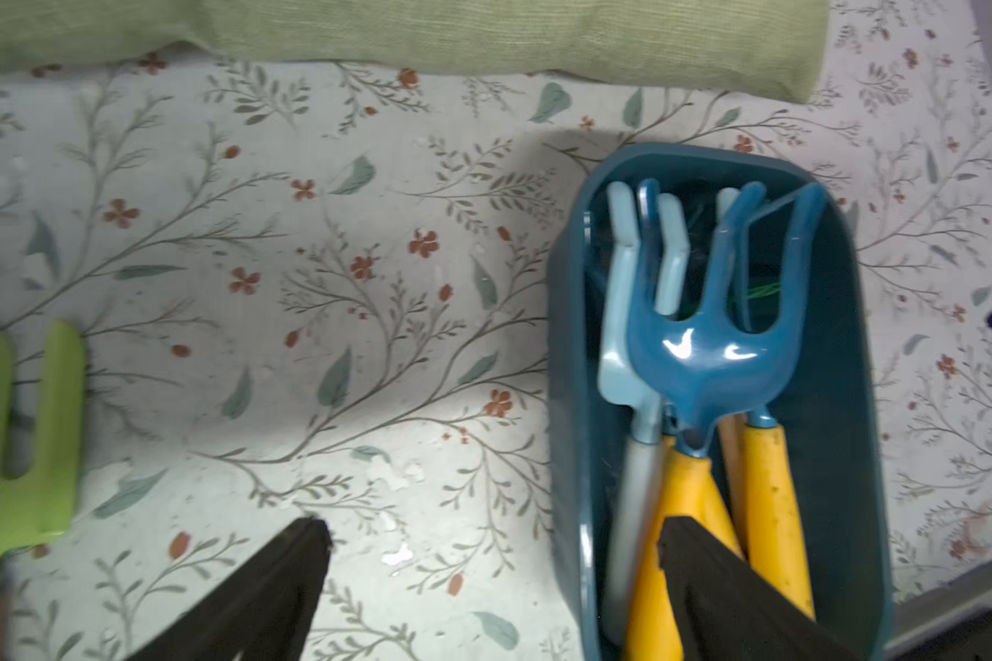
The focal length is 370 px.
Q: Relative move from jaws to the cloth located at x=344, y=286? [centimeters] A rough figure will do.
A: 8 to the left, then 2 up, then 12 forward
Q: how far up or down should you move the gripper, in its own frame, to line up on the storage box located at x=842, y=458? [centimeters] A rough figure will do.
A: 6 down
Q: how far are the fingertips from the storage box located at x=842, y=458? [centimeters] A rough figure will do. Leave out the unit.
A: 21
